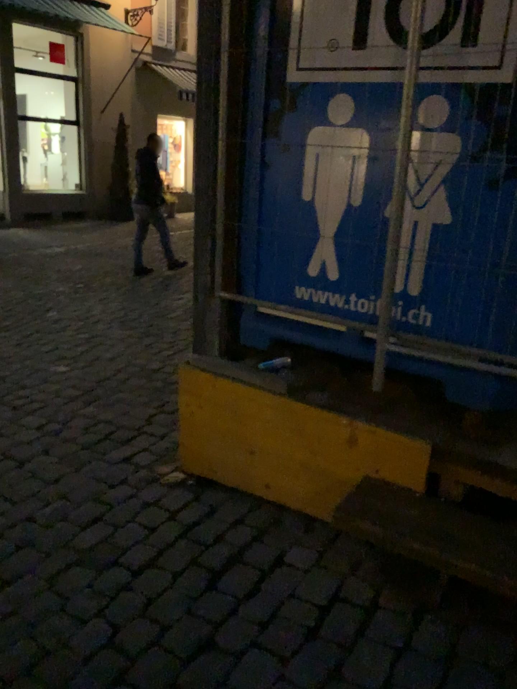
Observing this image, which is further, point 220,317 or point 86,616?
point 220,317

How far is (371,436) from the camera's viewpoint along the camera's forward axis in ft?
6.53

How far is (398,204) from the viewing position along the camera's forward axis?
1908 millimetres

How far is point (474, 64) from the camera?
1.71m

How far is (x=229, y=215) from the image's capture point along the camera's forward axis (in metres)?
2.43

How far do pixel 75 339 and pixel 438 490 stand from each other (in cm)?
330

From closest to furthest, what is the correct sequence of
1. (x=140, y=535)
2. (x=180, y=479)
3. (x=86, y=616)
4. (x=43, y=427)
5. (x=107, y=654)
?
(x=107, y=654) < (x=86, y=616) < (x=140, y=535) < (x=180, y=479) < (x=43, y=427)

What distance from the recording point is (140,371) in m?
3.88

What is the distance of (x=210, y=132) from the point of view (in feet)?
7.19

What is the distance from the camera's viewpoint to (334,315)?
2154mm

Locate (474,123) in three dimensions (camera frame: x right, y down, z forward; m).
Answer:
(0.65, -0.64, 1.74)

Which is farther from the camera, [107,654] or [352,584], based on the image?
[352,584]

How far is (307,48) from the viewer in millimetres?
1976

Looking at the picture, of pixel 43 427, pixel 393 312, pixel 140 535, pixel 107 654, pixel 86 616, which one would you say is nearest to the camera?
pixel 107 654

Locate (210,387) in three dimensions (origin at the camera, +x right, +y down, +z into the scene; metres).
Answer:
(-0.20, 0.21, 2.37)

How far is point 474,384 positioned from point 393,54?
1102mm

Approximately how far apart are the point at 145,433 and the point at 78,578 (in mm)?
1095

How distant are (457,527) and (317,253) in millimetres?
1044

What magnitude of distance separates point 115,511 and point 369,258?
1.39 meters

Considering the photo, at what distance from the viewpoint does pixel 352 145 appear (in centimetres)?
196

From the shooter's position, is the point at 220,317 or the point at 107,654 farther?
the point at 220,317

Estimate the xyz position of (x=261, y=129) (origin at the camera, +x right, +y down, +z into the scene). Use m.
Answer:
(0.01, -0.78, 2.16)

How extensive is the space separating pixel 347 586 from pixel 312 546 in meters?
0.23
